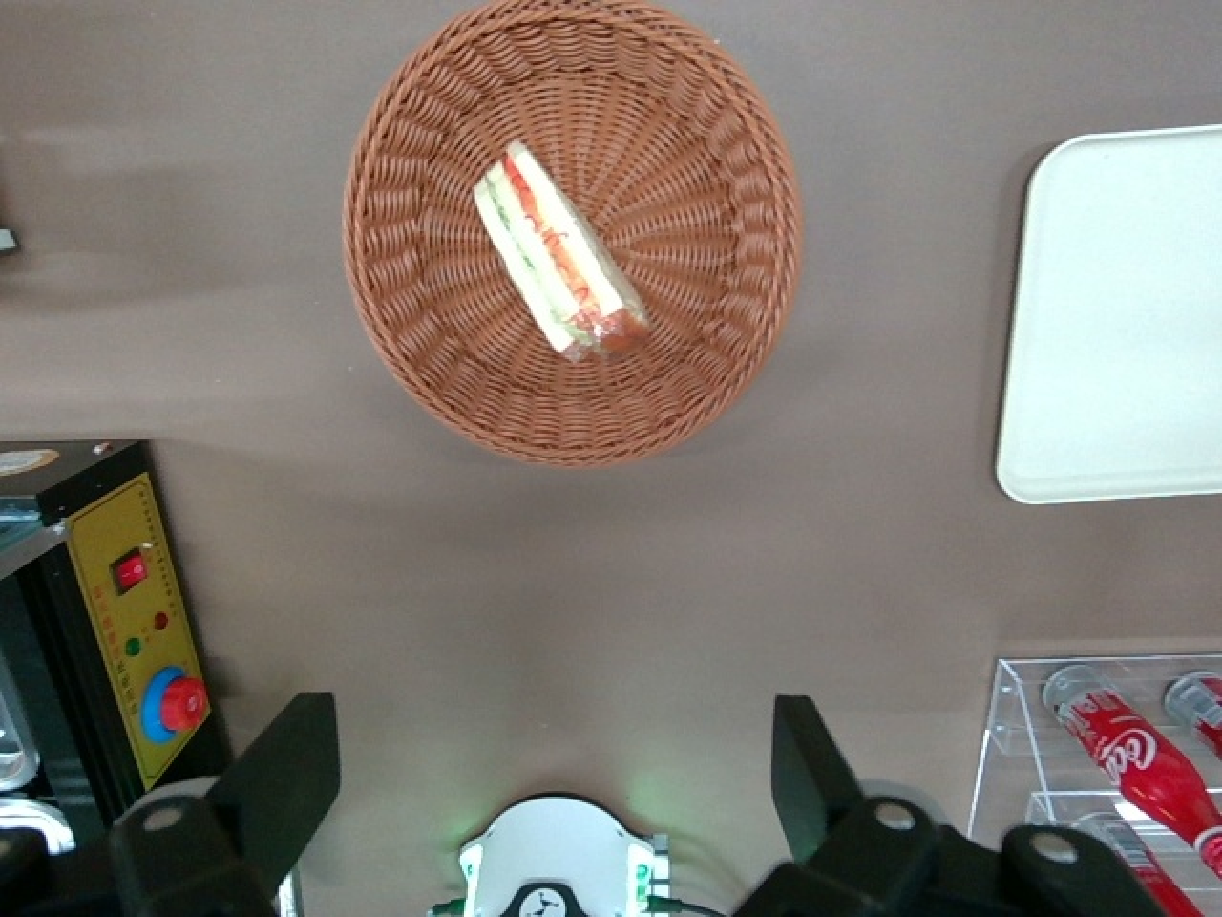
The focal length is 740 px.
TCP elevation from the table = 16.2 in
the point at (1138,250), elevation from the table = 0.0 in
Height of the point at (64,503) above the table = 3.9 in
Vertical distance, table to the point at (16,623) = 5.9 in
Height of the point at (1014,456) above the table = 0.0 in
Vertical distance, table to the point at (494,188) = 1.6 in
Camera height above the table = 21.4 in
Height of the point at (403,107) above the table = 2.0 in
